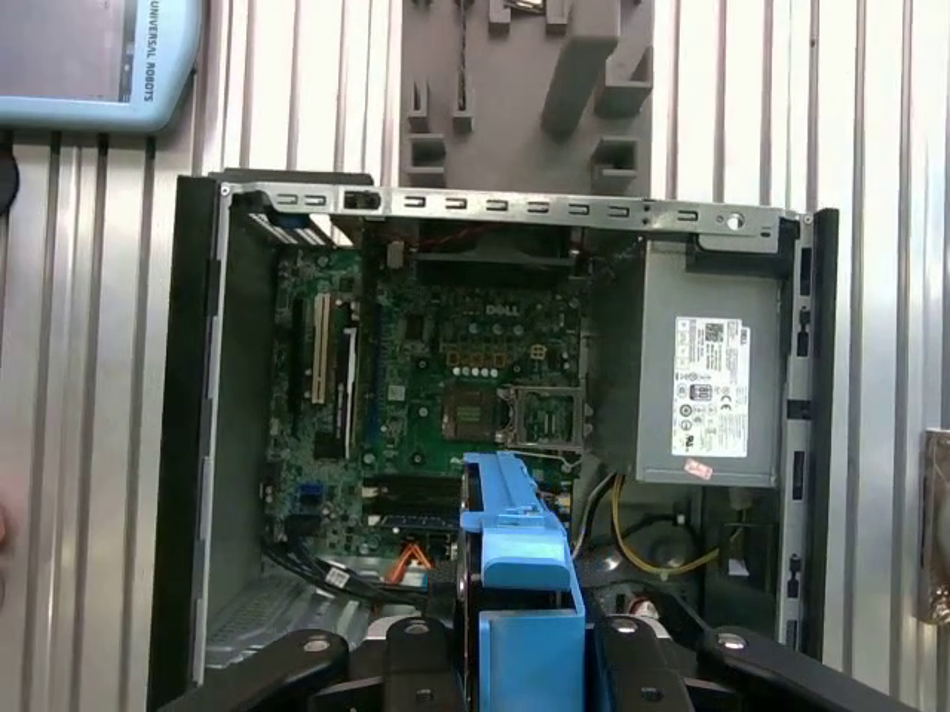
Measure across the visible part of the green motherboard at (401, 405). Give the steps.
True size ≈ 24.6 cm
Endpoints: (271, 396), (584, 419)
Apparent size = √((584 − 271)² + (419 − 396)²) = 314 px
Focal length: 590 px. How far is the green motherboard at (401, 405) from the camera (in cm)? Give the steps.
Distance from the camera = focal length × true size ÷ apparent size = 590 × 24.6 ÷ 314 = 46.2 cm
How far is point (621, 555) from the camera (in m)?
0.467
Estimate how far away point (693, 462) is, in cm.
32.7
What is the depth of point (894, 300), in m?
0.492
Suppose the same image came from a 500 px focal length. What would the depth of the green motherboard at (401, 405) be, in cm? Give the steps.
Distance from the camera = focal length × true size ÷ apparent size = 500 × 24.6 ÷ 314 = 39.2 cm
